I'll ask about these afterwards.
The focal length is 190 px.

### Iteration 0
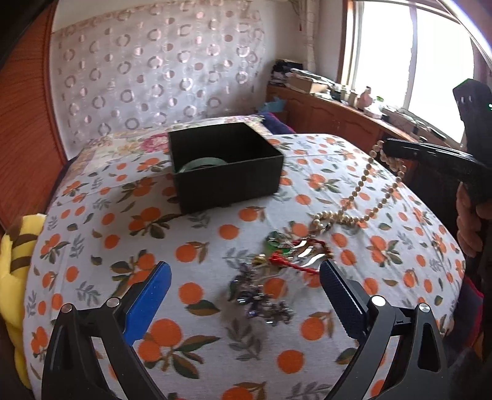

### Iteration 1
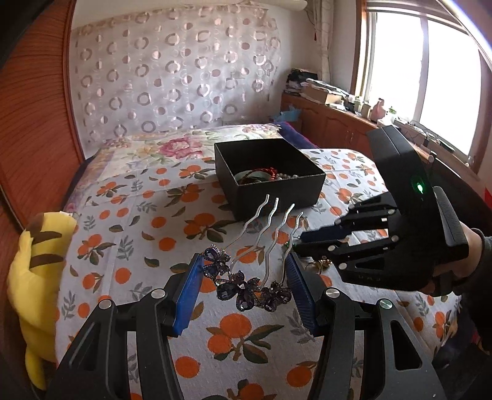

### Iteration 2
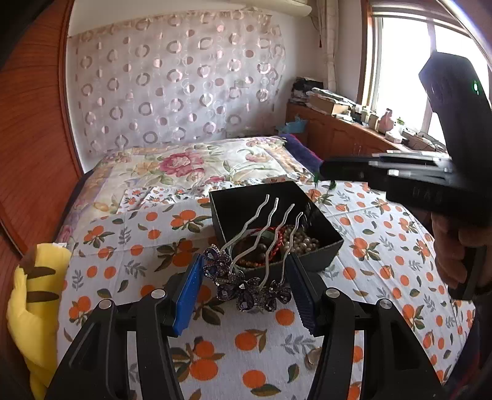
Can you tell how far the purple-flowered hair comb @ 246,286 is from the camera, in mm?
109
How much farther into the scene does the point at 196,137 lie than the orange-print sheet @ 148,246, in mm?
1685
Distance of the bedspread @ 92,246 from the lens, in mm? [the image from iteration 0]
163
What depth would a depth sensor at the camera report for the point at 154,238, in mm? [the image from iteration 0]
183
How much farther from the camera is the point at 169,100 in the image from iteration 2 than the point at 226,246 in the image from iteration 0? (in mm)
1383
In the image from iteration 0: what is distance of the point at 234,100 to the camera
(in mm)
1915
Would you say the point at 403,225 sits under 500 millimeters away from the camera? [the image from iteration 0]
Yes
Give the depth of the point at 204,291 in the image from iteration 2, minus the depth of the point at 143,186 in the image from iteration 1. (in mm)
-94
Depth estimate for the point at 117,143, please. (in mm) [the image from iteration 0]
965
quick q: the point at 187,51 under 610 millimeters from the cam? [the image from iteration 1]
No
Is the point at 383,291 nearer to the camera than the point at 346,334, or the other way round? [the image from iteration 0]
point at 346,334
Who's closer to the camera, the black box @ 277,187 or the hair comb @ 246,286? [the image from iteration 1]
hair comb
